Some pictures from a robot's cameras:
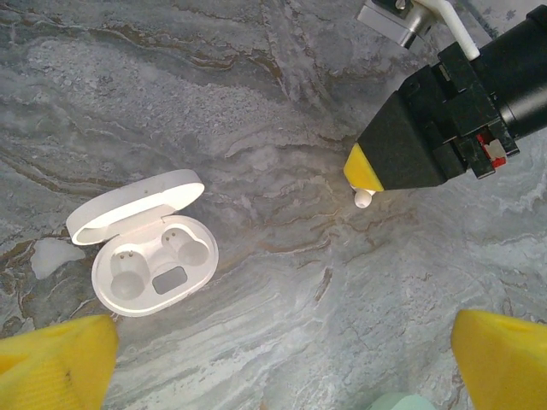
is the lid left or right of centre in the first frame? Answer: Left
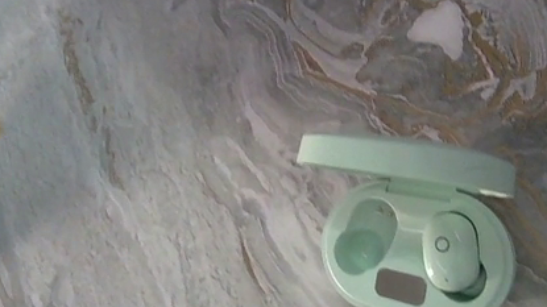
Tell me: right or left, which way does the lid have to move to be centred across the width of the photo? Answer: Left
